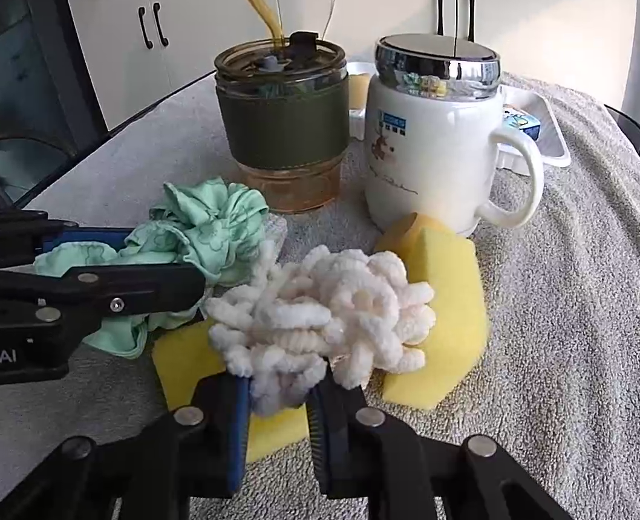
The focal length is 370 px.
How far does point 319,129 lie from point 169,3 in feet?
2.82

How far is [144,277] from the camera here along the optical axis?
11.8cm

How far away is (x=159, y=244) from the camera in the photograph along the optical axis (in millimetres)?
149

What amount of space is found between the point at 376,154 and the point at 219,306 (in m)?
0.14

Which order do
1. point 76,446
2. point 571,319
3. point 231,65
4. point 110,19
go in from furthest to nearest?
point 110,19 > point 231,65 > point 571,319 > point 76,446

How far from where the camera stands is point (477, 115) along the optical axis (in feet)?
0.57

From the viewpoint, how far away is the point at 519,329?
0.18 meters

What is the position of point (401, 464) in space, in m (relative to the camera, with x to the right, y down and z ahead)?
(0.017, 0.041, 0.065)

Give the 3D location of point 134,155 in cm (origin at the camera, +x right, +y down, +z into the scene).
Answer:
(-20.4, -11.7, 36.3)

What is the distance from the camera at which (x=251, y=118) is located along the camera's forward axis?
0.683 ft

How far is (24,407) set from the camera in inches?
5.95

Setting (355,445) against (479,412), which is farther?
(479,412)

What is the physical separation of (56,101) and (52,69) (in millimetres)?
127

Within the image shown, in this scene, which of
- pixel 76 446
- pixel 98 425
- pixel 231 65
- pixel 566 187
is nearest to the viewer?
pixel 76 446

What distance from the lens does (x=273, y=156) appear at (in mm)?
225

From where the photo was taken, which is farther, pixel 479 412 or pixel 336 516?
pixel 479 412

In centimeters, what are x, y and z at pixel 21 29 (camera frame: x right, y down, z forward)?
(-111.5, -90.1, 86.1)

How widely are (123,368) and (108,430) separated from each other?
3.8 centimetres

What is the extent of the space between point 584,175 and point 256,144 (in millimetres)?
315

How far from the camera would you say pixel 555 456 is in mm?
129

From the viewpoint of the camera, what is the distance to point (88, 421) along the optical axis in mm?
151

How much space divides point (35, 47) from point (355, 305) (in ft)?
4.50

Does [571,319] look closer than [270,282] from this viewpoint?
No
